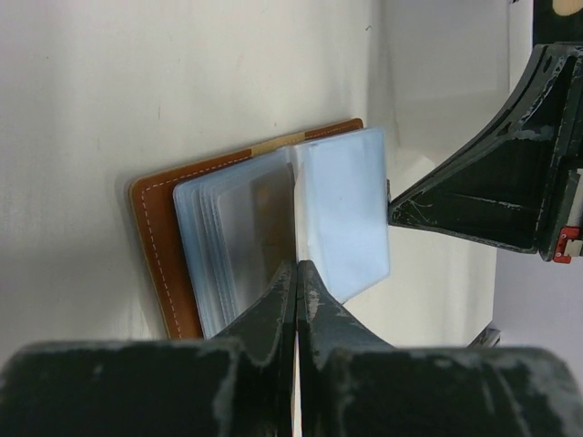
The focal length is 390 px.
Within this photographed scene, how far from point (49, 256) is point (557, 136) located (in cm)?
20.7

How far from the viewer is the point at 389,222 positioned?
0.240 m

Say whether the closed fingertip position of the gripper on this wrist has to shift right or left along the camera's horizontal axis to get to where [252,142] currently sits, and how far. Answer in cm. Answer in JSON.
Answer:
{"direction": "left", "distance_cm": 2.0}

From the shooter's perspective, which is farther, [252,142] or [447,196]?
[447,196]

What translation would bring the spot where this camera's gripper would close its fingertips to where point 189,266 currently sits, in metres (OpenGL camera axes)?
(-0.039, 0.002, 0.006)

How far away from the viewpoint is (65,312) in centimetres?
11.9

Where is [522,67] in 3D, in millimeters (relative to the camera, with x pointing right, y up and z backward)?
(147, 96, -244)

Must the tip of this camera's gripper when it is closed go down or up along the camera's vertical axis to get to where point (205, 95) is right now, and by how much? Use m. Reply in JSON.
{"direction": "up", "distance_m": 0.068}

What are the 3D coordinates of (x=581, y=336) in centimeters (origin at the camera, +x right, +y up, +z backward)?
(50.7, -20.6, -66.4)

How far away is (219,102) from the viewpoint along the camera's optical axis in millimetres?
162

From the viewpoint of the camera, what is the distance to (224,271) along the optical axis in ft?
0.512

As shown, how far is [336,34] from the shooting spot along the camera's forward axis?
0.229 m

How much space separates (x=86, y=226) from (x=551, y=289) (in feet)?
2.570

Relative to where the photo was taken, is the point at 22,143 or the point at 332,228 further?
the point at 332,228

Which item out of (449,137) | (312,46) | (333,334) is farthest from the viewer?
(449,137)

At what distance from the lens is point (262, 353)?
6.7 cm

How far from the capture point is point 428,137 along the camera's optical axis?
288mm

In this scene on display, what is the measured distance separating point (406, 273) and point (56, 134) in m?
0.289

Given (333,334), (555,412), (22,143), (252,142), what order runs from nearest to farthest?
(555,412)
(333,334)
(22,143)
(252,142)

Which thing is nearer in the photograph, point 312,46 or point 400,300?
point 312,46

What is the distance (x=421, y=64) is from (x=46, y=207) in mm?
250

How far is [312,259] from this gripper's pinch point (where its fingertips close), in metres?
0.057

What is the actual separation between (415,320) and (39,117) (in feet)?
1.103

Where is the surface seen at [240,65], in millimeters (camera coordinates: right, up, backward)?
(-22, 66, -170)

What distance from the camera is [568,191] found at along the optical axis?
0.175 metres

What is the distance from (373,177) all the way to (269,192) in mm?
80

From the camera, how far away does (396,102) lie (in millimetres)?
295
